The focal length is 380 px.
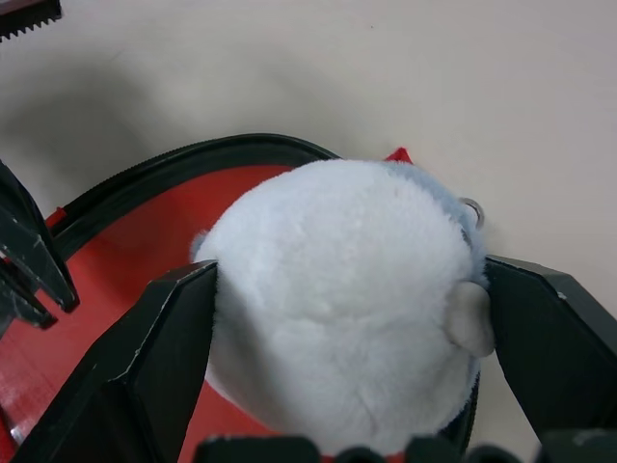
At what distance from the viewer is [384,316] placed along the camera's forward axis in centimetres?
7.6

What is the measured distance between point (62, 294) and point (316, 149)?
0.372ft

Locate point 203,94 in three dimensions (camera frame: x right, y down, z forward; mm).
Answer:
(-56, -76, 210)

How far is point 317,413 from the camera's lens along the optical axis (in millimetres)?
80

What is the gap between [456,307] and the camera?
8.0 centimetres

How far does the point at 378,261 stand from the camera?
0.258 feet

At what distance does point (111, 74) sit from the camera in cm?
21.8

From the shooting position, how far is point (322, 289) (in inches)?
3.15

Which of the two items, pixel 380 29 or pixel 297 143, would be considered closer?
pixel 297 143

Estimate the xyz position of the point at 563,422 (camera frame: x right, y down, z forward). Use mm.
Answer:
(46, 34, 67)

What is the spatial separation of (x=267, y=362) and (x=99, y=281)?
94 mm

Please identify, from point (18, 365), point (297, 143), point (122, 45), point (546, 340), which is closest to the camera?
point (546, 340)

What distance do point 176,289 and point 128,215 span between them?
0.100 metres

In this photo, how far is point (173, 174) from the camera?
167mm

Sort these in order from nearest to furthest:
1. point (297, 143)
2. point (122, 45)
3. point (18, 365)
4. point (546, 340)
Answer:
point (546, 340), point (18, 365), point (297, 143), point (122, 45)

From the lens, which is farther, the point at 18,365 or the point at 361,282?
the point at 18,365

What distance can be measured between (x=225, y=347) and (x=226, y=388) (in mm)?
11

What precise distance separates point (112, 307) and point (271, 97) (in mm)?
134

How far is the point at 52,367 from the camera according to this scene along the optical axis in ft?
0.422

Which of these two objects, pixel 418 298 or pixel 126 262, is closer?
pixel 418 298

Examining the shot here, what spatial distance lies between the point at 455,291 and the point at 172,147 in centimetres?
16.2

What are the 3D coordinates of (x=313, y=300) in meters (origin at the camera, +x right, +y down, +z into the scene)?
(0.002, 0.015, 0.080)

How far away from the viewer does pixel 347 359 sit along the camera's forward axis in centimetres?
7.7
